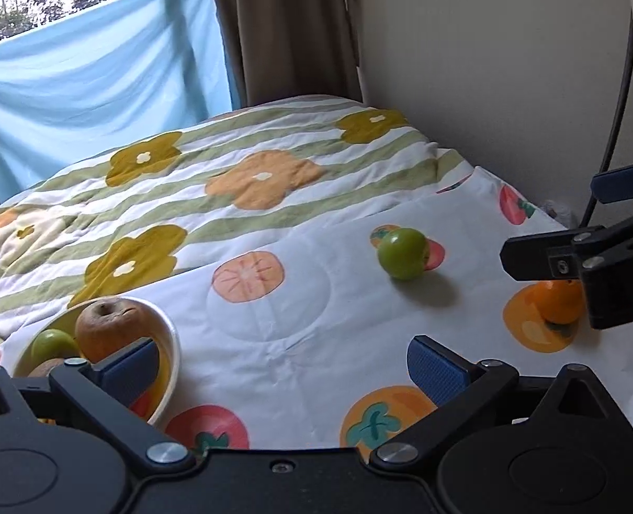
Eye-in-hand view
Can you estimate how far pixel column 420, row 263 is from pixel column 213, row 9? I need it in mm. Number only. 1476
distance from camera to pixel column 88, row 183? I need it in mm. Number only. 1079
What's the depth of pixel column 222, row 84 in this frame? I need it in mm. Number only. 1528
What's the distance to pixel column 408, row 447 from the camera position? I need it in mm. Number only. 64
